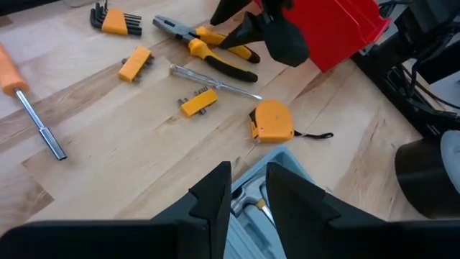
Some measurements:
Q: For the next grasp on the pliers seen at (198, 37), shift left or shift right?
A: left
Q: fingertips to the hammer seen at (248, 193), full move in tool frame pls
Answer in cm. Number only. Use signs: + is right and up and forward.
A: 0.8, -9.9, 12.6
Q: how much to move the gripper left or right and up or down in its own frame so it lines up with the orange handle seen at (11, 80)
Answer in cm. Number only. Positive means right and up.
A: -21.7, 2.7
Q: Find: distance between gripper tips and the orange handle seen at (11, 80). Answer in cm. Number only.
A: 25.0
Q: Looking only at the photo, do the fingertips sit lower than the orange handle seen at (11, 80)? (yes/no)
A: Yes.
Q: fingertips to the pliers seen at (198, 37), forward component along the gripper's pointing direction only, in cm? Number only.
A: 25.3
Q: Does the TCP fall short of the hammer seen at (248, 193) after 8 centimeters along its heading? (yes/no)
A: Yes.
